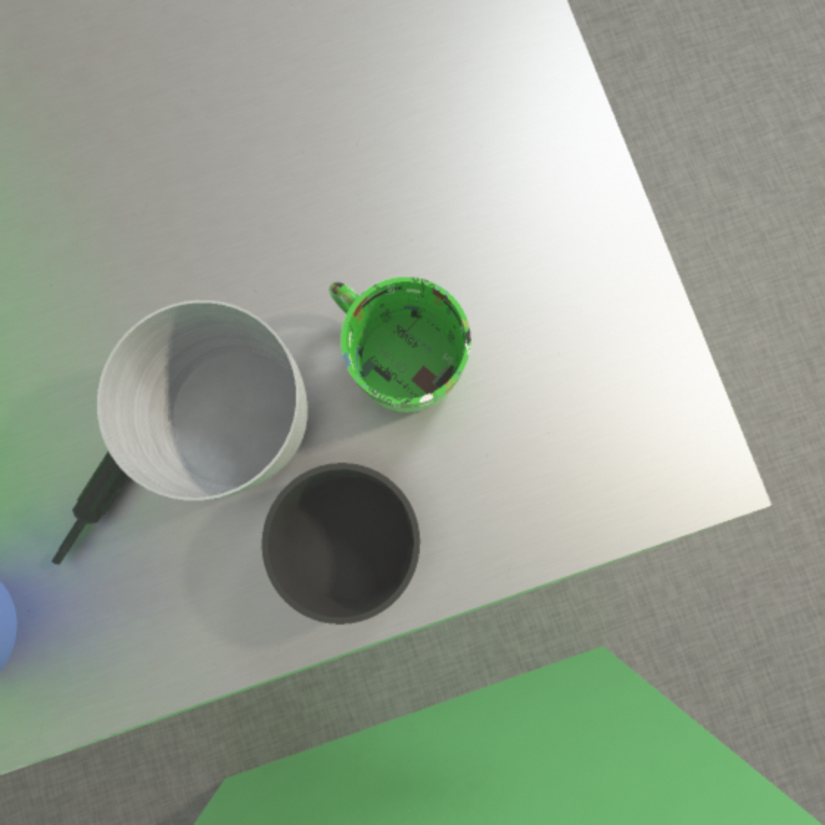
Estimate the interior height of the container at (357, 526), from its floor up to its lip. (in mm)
54 mm
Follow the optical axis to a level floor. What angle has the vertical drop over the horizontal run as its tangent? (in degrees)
83°
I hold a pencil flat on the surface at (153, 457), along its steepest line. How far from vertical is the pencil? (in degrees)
7°
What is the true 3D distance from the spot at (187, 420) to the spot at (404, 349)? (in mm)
170 mm
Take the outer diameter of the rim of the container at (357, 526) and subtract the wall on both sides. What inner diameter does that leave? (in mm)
94 mm
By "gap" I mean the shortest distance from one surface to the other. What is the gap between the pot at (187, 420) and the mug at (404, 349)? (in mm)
30 mm
